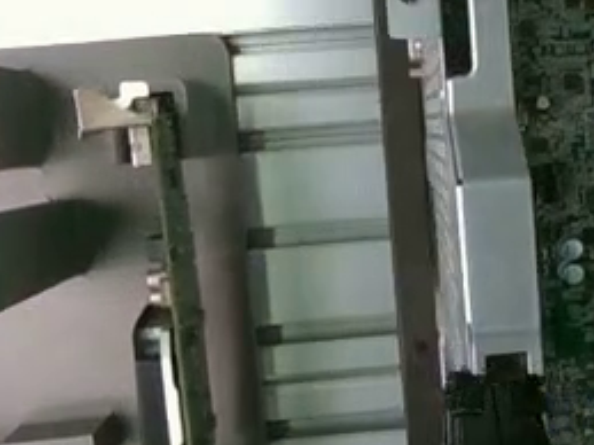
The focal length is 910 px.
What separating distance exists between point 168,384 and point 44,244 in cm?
7.2

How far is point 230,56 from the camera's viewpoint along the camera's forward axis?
371mm

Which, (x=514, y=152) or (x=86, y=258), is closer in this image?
(x=514, y=152)

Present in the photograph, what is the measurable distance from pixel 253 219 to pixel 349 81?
0.224ft

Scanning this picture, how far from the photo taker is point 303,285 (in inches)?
14.86

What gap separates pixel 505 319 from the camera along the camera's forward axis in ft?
0.665

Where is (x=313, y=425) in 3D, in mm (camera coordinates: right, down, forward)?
(8, 83, 384)

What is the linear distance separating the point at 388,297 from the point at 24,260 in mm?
141

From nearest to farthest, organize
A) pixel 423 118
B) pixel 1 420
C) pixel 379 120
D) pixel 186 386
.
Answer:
1. pixel 186 386
2. pixel 423 118
3. pixel 379 120
4. pixel 1 420

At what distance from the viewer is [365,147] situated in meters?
0.368

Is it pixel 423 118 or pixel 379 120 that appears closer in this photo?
pixel 423 118

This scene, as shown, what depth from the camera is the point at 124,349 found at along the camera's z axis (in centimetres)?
38.5

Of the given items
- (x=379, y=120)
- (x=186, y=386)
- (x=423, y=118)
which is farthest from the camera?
(x=379, y=120)

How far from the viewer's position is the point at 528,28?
13.37 inches

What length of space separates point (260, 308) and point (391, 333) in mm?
54

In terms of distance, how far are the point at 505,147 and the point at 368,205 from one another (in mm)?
167

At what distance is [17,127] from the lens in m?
0.357

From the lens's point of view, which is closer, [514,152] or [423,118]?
[514,152]

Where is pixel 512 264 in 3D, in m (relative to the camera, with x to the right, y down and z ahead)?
(0.049, 0.010, 0.201)

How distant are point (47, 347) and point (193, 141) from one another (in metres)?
0.102

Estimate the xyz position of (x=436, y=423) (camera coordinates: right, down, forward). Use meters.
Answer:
(0.056, 0.079, 0.362)

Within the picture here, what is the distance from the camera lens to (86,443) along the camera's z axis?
0.364 metres

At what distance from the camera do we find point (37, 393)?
0.390 m
